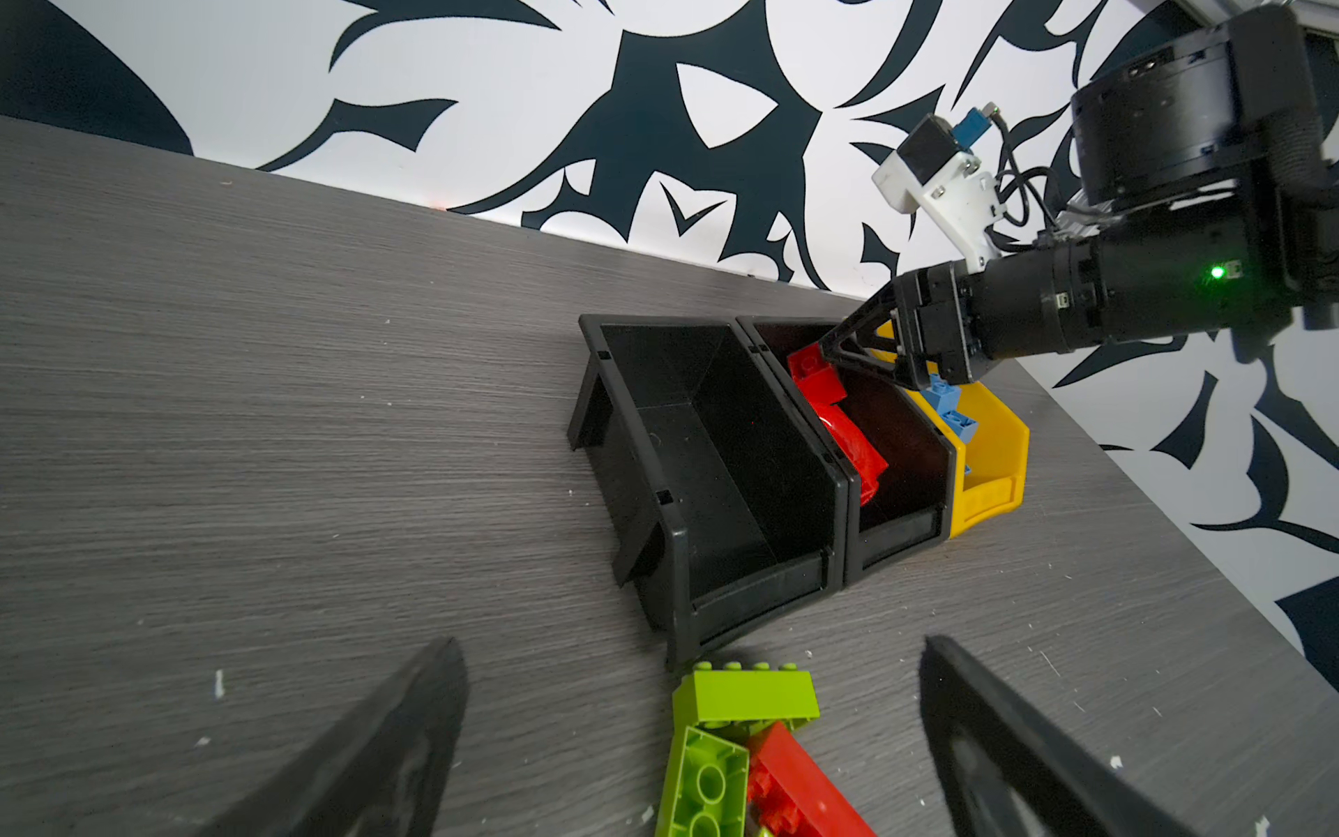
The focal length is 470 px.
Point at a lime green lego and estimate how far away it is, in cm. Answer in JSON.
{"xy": [704, 800], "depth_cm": 19.5}
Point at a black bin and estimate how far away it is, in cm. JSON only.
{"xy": [722, 480], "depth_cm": 34.1}
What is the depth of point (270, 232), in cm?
34.6
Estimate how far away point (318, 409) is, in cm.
27.0
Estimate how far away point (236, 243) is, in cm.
32.8
